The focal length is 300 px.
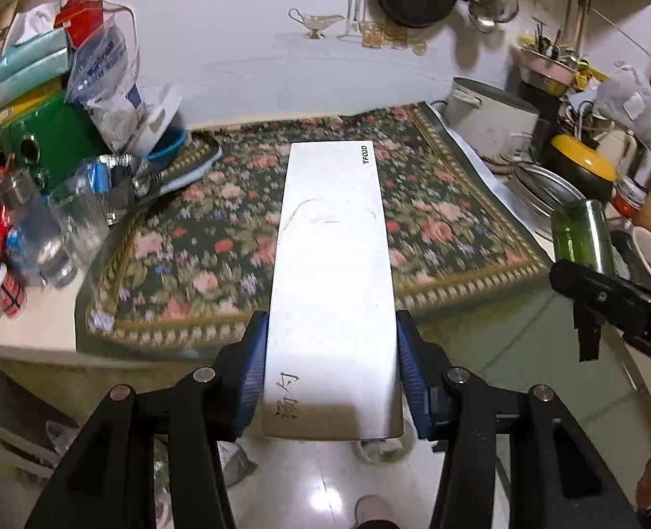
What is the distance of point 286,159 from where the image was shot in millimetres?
588

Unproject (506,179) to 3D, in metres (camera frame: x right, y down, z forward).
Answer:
(0.445, -0.201, 0.606)

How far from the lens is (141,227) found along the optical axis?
1.371 feet

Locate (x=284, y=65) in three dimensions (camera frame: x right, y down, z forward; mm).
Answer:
(-98, -456, 570)

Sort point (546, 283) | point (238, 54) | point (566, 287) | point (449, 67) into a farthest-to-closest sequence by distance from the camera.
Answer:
point (449, 67)
point (238, 54)
point (546, 283)
point (566, 287)

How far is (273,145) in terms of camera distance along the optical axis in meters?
0.637

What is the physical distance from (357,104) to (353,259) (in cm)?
69.7

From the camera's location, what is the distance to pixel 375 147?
2.166 ft

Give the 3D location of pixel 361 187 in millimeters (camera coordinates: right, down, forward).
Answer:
(17, -37, 138)

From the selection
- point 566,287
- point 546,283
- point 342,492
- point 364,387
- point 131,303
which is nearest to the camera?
point 364,387

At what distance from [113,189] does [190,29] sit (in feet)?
1.327

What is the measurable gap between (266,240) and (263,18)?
505 millimetres

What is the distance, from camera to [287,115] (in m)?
0.665

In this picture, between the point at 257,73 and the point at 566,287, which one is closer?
the point at 566,287

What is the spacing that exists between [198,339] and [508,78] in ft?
3.459

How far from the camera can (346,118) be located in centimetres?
69.1

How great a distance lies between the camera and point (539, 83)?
557 mm

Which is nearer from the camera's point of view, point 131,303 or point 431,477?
point 131,303

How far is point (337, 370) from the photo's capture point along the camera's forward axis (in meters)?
0.093

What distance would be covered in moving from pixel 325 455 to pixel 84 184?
980 millimetres

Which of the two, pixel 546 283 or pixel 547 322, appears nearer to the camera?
pixel 546 283

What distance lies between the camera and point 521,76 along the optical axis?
596 millimetres

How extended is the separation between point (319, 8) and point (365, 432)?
73.6 cm
